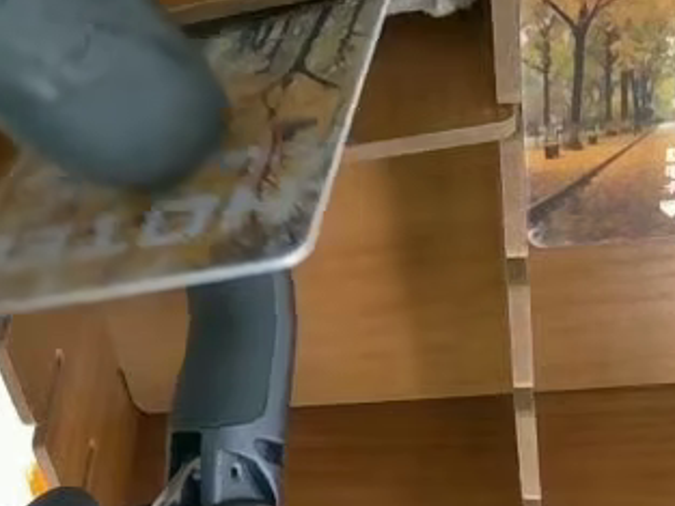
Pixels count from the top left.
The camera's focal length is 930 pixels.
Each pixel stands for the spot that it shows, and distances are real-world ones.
What is the Euclidean distance between the point at (613, 132) and the point at (425, 455)? Tell me briefly.
About 9.4 cm, straight-line.
Which sits closer to the camera, the point at (553, 360) or the point at (624, 179), in this frame? Tell me briefly.
The point at (624, 179).
Checking: how far is the point at (656, 72) from my camera right now? Tell me briefly.
19.3 cm, roughly.
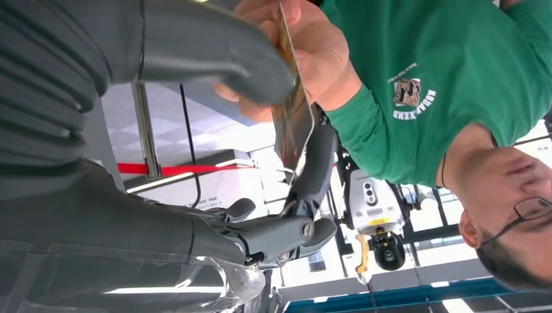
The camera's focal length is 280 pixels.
What is the Euclidean distance between the point at (382, 192) and the point at (396, 216)? Tell me briefly.
About 13.7 cm, straight-line.
Which sits closer to the camera, the point at (474, 120) or the point at (396, 216), in this frame? Tell me briefly.
The point at (474, 120).
Checking: how far is the point at (494, 67) from my camera right now? Tell me briefly.
55.7 cm, roughly.
